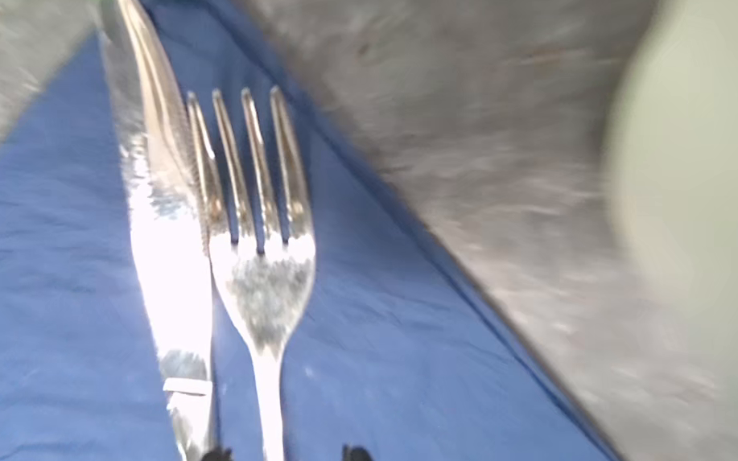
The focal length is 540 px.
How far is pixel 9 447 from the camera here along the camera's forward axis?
0.142 m

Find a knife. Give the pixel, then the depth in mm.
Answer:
[164,207], 111 mm

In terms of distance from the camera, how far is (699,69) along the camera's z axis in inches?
4.24

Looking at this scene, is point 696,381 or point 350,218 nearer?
point 350,218

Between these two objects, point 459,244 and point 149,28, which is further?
point 459,244

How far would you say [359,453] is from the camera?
9.6 centimetres

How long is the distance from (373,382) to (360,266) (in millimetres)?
30

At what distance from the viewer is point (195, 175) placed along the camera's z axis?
0.108 m

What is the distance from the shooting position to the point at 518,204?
0.389 ft

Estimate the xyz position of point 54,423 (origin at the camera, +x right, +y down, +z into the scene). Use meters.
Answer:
(-0.084, 0.048, 0.138)

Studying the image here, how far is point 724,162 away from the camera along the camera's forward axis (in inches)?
4.58

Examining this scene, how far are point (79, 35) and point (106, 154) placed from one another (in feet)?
0.076

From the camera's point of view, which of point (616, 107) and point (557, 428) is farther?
point (557, 428)

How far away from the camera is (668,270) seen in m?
0.127

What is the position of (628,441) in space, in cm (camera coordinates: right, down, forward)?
(6.1, 4.7, 14.9)

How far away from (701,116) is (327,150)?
70mm

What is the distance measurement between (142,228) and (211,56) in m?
0.039

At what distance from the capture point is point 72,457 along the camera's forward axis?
14.4 cm

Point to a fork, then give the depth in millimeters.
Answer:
(265, 282), 120 millimeters
